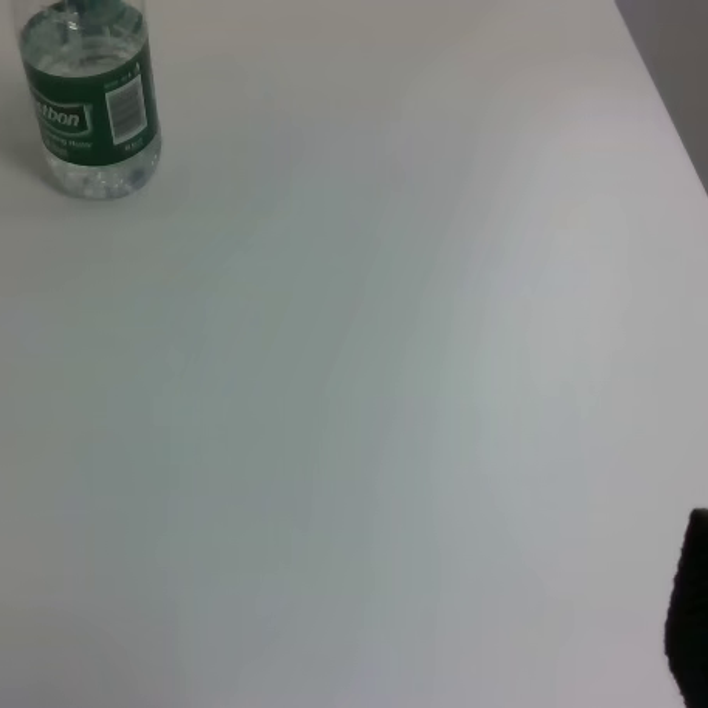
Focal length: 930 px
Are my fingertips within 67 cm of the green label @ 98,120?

Yes

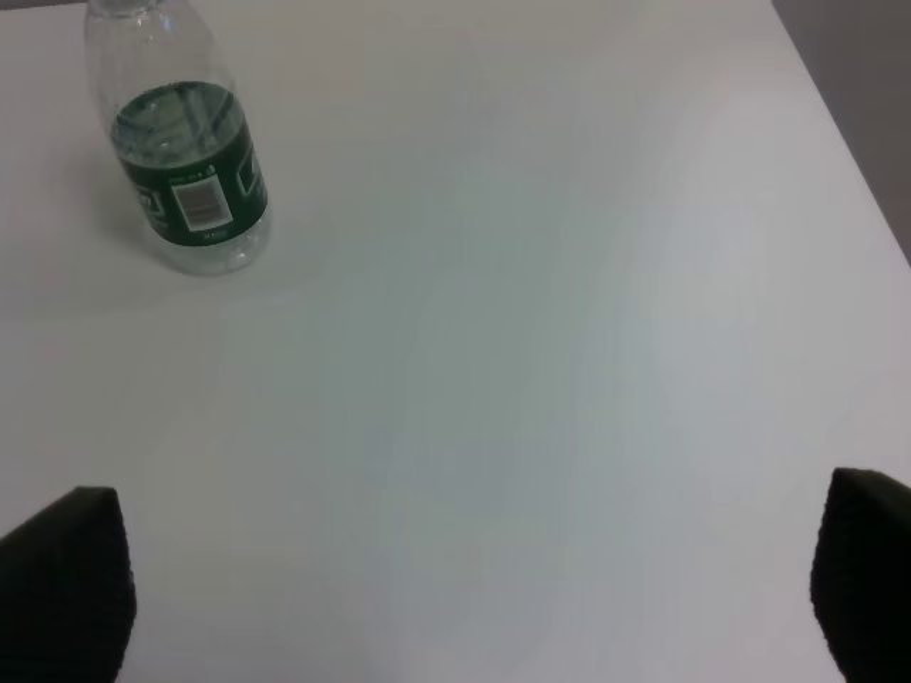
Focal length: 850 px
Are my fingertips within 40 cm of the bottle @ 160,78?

Yes

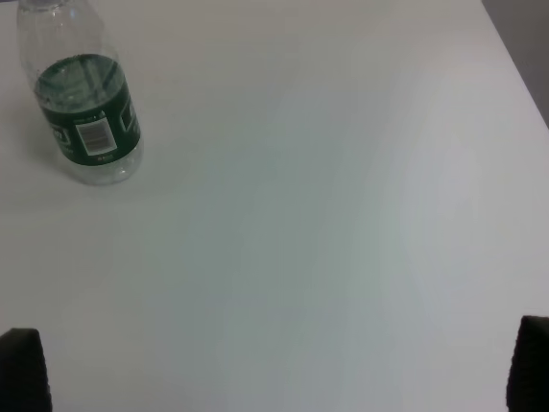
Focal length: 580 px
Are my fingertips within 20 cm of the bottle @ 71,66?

No

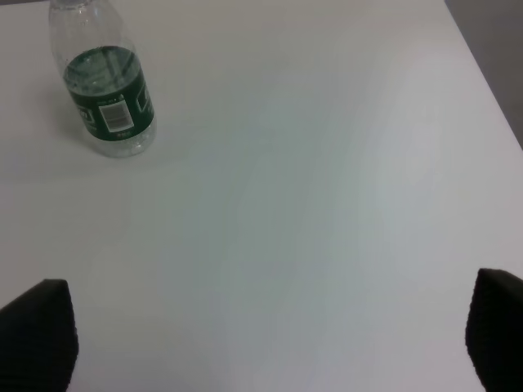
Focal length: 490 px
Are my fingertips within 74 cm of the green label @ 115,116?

Yes

